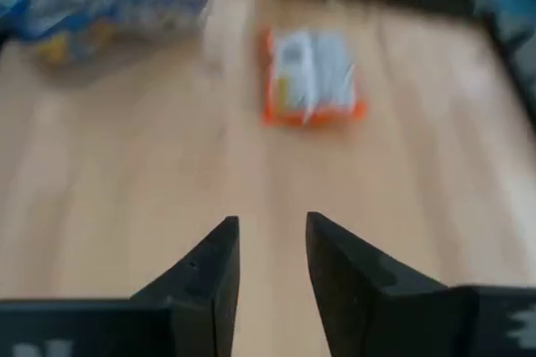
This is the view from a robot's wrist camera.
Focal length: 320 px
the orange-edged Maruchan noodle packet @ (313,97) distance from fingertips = 28.7 centimetres
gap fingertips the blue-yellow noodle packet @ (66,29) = 30.4 centimetres
